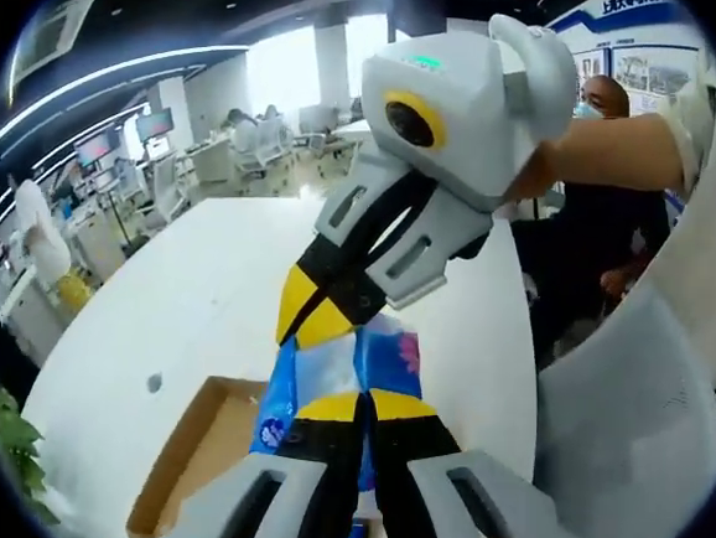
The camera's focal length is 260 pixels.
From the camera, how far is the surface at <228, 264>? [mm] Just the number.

588

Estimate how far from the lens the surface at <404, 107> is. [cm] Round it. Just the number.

8

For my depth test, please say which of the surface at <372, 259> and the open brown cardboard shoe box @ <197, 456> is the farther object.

open brown cardboard shoe box @ <197, 456>

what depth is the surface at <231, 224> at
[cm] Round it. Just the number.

76

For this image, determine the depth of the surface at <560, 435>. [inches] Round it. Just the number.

8

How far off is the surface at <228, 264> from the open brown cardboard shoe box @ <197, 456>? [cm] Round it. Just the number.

46

